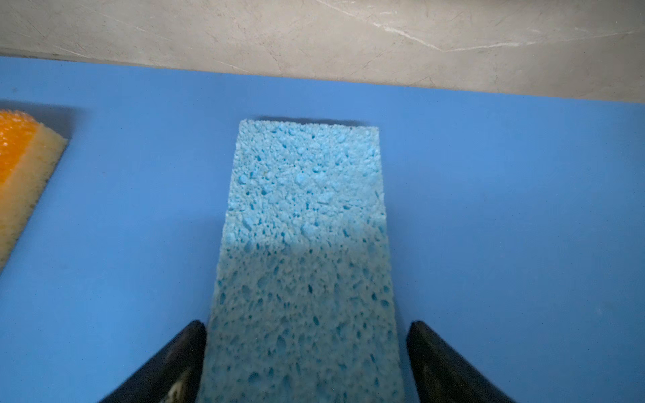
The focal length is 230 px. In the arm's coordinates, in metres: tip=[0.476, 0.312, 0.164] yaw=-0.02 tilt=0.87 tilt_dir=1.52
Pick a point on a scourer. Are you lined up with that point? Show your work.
Scourer: pixel (303, 342)
Spot straight below the gripper: (305, 330)
Offset right in the picture ~ -0.001 m
Offset up in the picture ~ -0.003 m
Picture right, in the arm's axes = (cos(yaw), sin(yaw)) = (cos(-0.02), sin(-0.02)) = (1.000, -0.020)
Picture up, in the arm's axes = (-sin(yaw), cos(yaw)) = (0.020, 1.000)
Move = offset right * picture right + offset up * picture up = -0.001 * (1.000, -0.020) + (-0.003) * (0.020, 1.000) = (-0.001, -0.003) m
Goal = tip + move = (0.476, 0.312) + (-0.001, -0.003) = (0.475, 0.309) m
Distance to move = sqrt((-0.001)**2 + (-0.003)**2) = 0.003 m
Lined up (within 0.02 m)? 0.003 < 0.02, so yes
